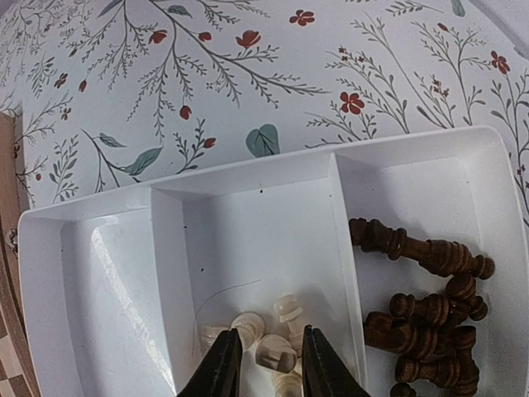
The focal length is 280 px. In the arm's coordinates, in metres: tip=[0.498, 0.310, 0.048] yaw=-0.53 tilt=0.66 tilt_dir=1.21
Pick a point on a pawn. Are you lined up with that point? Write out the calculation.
Pawn: at (285, 306)
Spot straight below the gripper: (279, 320)
Offset right in the image ≈ 0.003 m
Offset up in the image ≈ 0.006 m
Image right, in the arm's axes = (cos(yaw), sin(yaw)) = (cos(-0.53), sin(-0.53)) = (0.863, -0.506)
Image up, in the arm's axes = (-sin(yaw), cos(yaw)) = (0.506, 0.863)
Move = offset right × image right + offset up × image up = 0.003 × (0.863, -0.506) + 0.006 × (0.506, 0.863) = (0.006, 0.004) m
Target = tip + move = (0.498, 0.310) + (0.006, 0.004) = (0.504, 0.314) m
Distance to move = √(0.006² + 0.004²) = 0.007 m
Lined up (within 0.02 m)? 0.007 < 0.02, so yes
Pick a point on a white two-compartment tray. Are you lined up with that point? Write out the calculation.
White two-compartment tray: at (124, 266)
Spot straight below the gripper: (279, 320)
Offset right in the image ≈ -0.091 m
Offset up in the image ≈ 0.024 m
Image right, in the arm's axes = (cos(yaw), sin(yaw)) = (cos(-0.53), sin(-0.53)) = (0.863, -0.506)
Image up, in the arm's axes = (-sin(yaw), cos(yaw)) = (0.506, 0.863)
Move = offset right × image right + offset up × image up = -0.091 × (0.863, -0.506) + 0.024 × (0.506, 0.863) = (-0.066, 0.067) m
Target = tip + move = (0.498, 0.310) + (-0.066, 0.067) = (0.432, 0.377) m
Distance to move = √((-0.066)² + 0.067²) = 0.094 m
Lined up (within 0.02 m)? 0.094 ≥ 0.02, so no
